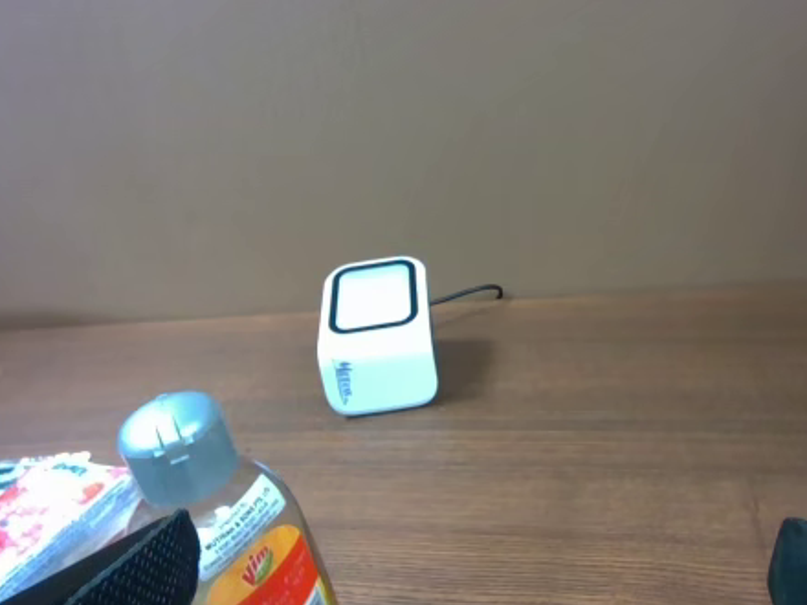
If a photographer sorted just the white-faced barcode scanner and the bottle near (x=263, y=604) into near and far layers, would the bottle near (x=263, y=604) go in the background or the foreground? the foreground
If a left-to-right scan line sweeps across the photo, does it pass the gripper before or after the white-faced barcode scanner? after
In a 180-degree rotated copy of this photo, is the gripper to the left of the white-faced barcode scanner? yes
In a top-to-bottom list of what's in the photo, would the white-faced barcode scanner be placed after the bottle near (x=263, y=604)? no
